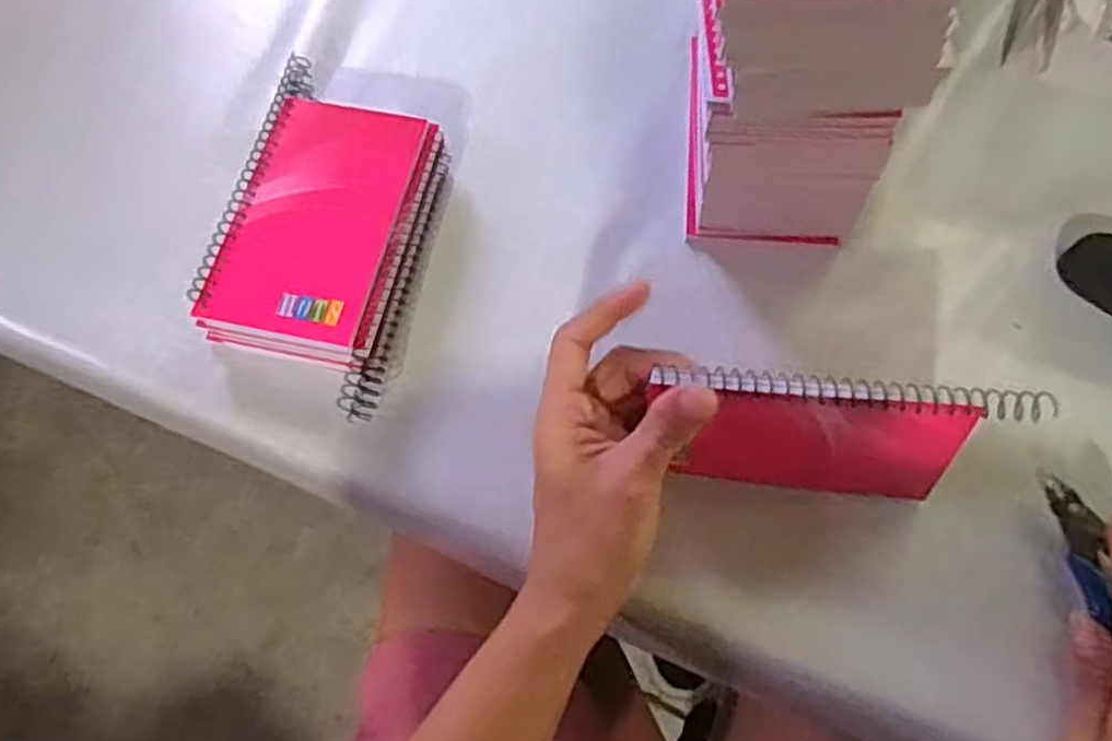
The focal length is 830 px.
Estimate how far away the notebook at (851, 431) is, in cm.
35.0
